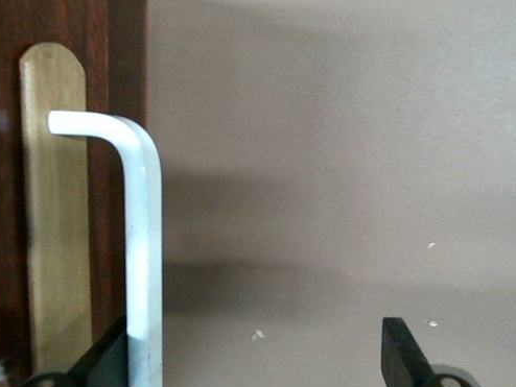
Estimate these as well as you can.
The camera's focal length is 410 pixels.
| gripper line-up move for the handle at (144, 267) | left 0.036 m; up 0.040 m |
